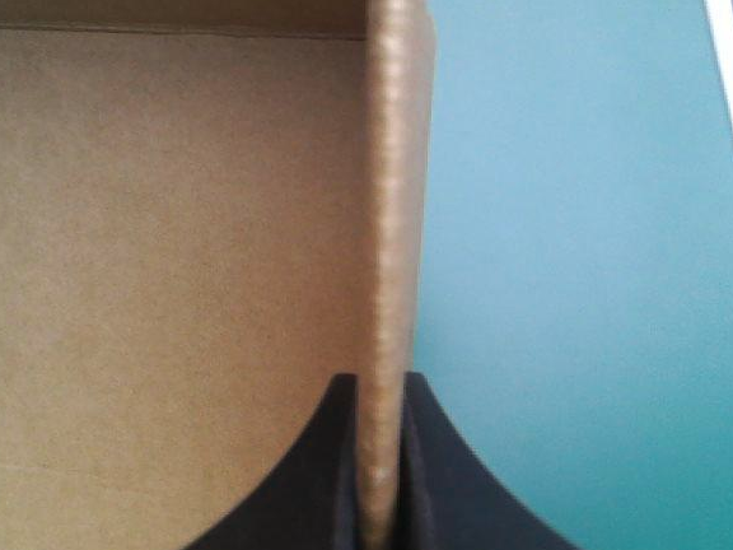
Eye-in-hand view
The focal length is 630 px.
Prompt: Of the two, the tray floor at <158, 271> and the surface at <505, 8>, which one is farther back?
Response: The surface at <505, 8>.

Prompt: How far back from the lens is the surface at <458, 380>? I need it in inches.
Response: 11.1in.

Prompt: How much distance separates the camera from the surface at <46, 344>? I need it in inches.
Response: 7.7in.

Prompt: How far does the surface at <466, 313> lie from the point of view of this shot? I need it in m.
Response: 0.282m.

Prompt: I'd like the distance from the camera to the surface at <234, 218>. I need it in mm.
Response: 178mm.

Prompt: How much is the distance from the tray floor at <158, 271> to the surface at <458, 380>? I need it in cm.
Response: 14.9cm.

